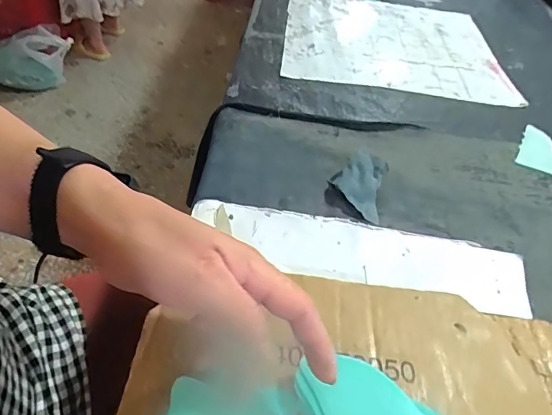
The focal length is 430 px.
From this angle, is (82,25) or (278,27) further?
(82,25)

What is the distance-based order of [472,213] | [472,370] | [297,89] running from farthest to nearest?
[297,89] → [472,213] → [472,370]

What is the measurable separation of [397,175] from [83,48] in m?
1.820

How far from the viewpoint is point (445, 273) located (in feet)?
1.288

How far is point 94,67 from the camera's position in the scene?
1809mm

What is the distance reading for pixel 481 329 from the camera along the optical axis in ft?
1.098

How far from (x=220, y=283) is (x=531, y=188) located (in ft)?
1.332

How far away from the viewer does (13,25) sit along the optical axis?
5.476ft

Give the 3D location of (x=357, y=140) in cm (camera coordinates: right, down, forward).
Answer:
(9.2, -7.6, 50.1)

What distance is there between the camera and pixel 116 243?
0.216 meters

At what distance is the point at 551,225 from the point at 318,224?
9.29 inches

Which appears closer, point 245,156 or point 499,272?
point 499,272

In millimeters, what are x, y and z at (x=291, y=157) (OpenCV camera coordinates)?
(16, -54, 468)

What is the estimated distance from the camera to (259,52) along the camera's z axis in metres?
0.637

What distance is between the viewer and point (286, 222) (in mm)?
405

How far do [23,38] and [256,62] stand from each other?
1.387 m

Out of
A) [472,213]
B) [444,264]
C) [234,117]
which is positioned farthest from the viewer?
[234,117]

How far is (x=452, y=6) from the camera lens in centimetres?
82.8

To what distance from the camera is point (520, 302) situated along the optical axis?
39.0cm

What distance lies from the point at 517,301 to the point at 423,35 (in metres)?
0.489

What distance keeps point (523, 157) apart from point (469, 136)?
6.1cm

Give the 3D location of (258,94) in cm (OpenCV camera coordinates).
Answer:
(-2.3, -14.2, 54.2)

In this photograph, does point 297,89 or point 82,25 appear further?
point 82,25
